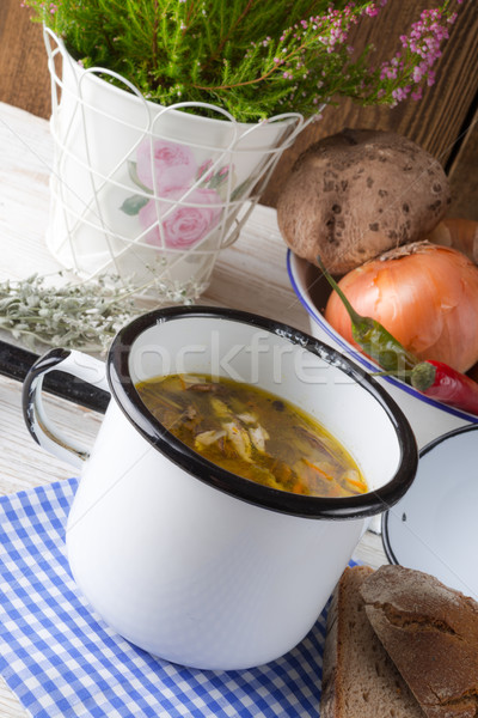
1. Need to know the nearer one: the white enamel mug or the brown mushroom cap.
The white enamel mug.
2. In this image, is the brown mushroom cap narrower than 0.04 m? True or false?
False.
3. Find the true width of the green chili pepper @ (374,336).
0.011 m.
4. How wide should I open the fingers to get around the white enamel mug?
0.099 m.
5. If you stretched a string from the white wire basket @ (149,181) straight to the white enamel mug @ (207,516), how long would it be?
0.210 m.
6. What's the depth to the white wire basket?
0.503 m.
